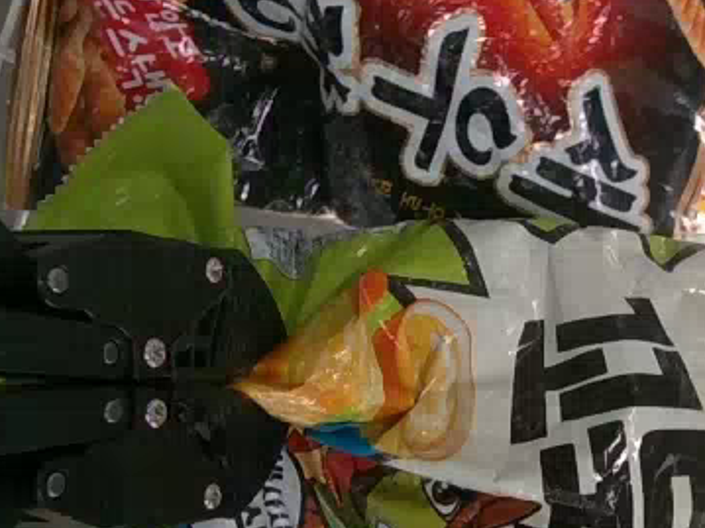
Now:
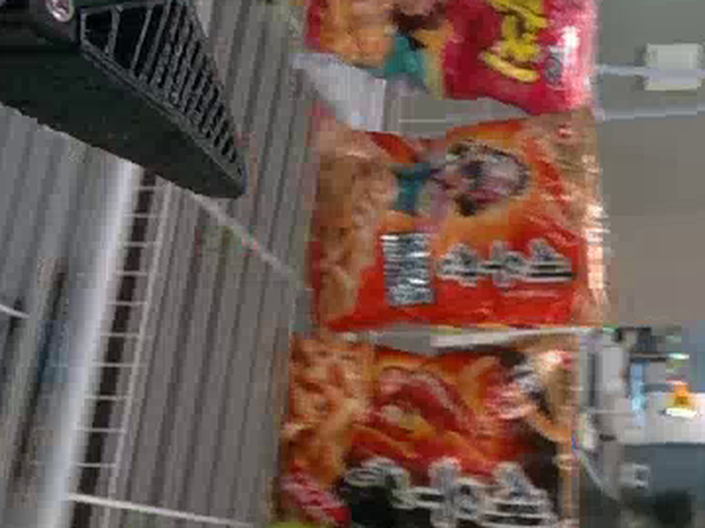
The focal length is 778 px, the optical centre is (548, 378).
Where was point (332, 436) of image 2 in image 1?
out of view
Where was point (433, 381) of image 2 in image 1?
out of view
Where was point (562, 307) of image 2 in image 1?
out of view
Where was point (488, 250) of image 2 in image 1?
out of view
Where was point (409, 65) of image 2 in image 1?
out of view
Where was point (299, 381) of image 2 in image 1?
out of view
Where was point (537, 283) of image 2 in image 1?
out of view
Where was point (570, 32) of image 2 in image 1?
out of view
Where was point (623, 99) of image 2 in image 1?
out of view
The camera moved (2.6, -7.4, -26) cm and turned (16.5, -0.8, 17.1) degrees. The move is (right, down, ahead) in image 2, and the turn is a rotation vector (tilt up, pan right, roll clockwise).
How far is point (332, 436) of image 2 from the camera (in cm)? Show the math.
Match in image 1: out of view, so can't triangulate
Estimated depth ~ 48.4 cm
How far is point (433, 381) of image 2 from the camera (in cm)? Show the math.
Match in image 1: out of view, so can't triangulate
Estimated depth ~ 49.9 cm
